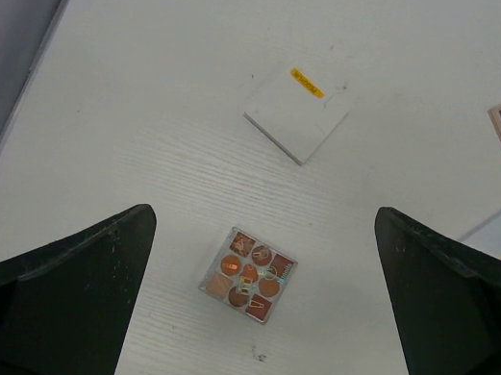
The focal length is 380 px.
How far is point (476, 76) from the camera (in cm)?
40.8
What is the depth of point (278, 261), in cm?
35.0
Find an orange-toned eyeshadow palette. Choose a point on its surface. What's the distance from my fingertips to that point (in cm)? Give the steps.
Where the fingertips would meet: at (264, 213), depth ~ 14.9 cm
Orange-toned eyeshadow palette: at (247, 277), depth ~ 34.5 cm
Forward = object depth - fingertip depth = 34.5 - 14.9 = 19.6 cm
Right of the fingertips ~ -2.3 cm
Down from the fingertips ~ 8.1 cm
Total distance = sqrt(forward**2 + right**2 + down**2) = sqrt(19.6**2 + (-2.3)**2 + 8.1**2) = 21.3 cm
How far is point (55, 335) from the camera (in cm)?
8.4
